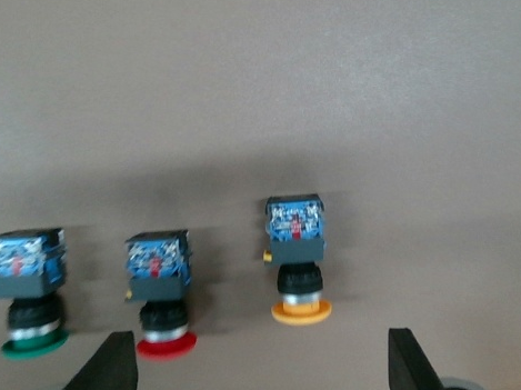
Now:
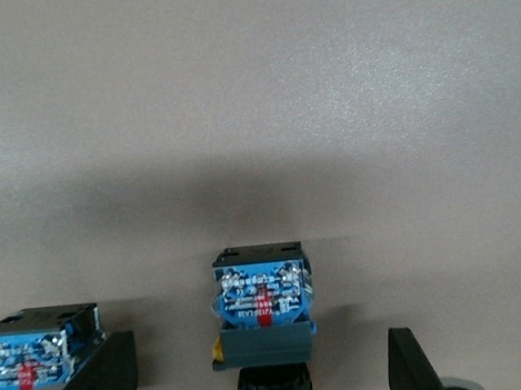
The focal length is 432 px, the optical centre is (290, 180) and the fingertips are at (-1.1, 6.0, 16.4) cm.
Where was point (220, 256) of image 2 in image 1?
[269, 199]
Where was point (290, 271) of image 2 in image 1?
[312, 208]
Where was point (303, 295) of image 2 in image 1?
[320, 222]
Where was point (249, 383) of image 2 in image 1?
[286, 273]
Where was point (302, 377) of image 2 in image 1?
[317, 271]
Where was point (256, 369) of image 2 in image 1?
[290, 265]
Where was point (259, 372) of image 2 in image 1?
[291, 267]
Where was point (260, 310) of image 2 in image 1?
[294, 230]
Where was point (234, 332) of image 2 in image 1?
[278, 243]
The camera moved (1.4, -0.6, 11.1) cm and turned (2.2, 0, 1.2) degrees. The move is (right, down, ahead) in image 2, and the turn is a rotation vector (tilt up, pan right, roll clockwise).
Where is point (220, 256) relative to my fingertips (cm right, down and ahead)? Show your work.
Match in image 1: (269, 199)
Lens distortion: small
Without the rotation = (269, 199) rotated by (-2.2, 0, -1.2) degrees = (270, 216)
Parallax in x = 270 - 220 = 50 px
Pixels from centre = 270 - 290 = -20 px
Depth = (focal length · move right - pixels from centre · move ahead) / parallax = (432 · 1.4 - (-20) · 11.1) / 50 = (604.8 - (-222)) / 50 = 826.8 / 50 = 16.5 cm
Right of the camera = (x - centre x) · depth / focal length = (220 - 290) · 16.5 / 432 = -2.7 cm
Down from the camera = (y - centre y) · depth / focal length = (256 - 180) · 16.5 / 432 = 2.9 cm
From the fingertips = (right, down, depth) - fingertips = (-2.7, 2.9, 16.5) - (-1.1, 6.0, 16.4) = (-1.6, -3.1, 0.1) cm
Between the fingers? no
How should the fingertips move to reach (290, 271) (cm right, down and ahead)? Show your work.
Match in image 1: (312, 208)
Lens distortion: small
Without the rotation = (312, 208) rotated by (-2.2, 0, -1.2) degrees = (313, 224)
Parallax in y = 224 - 271 = -47 px
Pixels from centre = 224 - 180 = 44 px
Depth = (focal length · move down - pixels from centre · move ahead) / parallax = (432 · (-0.6) - 44 · 11.1) / (-47) = (-259.2 - 488.4) / (-47) = -747.6 / (-47) = 15.9 cm
Right of the camera = (x - centre x) · depth / focal length = (290 - 290) · 15.9 / 432 = 0.0 cm
Down from the camera = (y - centre y) · depth / focal length = (271 - 180) · 15.9 / 432 = 3.3 cm
From the fingertips = (right, down, depth) - fingertips = (0.0, 3.3, 15.9) - (-1.1, 6.0, 16.4) = (1.1, -2.7, -0.5) cm
Between the fingers? no
